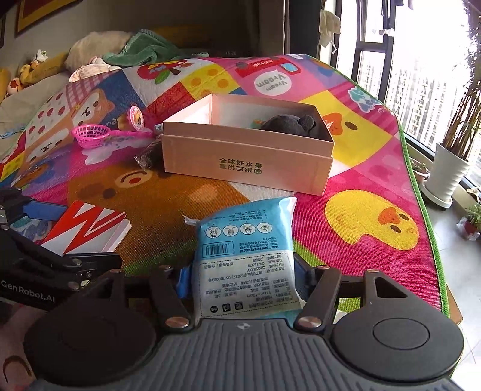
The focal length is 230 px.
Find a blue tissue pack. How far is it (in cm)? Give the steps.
Location: (246, 256)
Opposite edges: (193, 262), (293, 256)
Apparent size = √((293 − 193)² + (262 − 256)²) = 100 px
True size ≈ 5.2 cm
Depth = focal length × true size / apparent size = 230 × 5.2 / 100 = 12.0 cm
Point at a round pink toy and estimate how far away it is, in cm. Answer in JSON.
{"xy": [137, 117], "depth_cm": 39.1}
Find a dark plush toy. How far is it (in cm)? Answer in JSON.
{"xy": [293, 125], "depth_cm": 25.8}
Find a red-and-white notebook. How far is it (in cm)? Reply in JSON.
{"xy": [87, 227], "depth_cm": 17.6}
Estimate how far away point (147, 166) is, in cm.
27.9
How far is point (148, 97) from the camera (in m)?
0.443
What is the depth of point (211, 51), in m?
0.880
